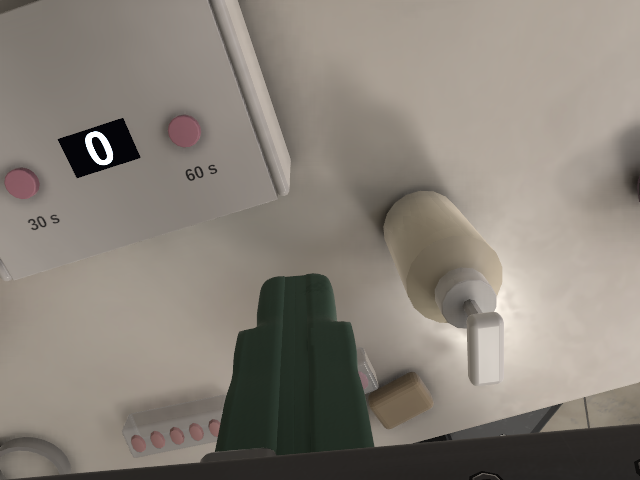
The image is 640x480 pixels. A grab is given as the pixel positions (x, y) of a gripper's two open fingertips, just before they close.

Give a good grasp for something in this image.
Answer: [[434, 328], [506, 318]]

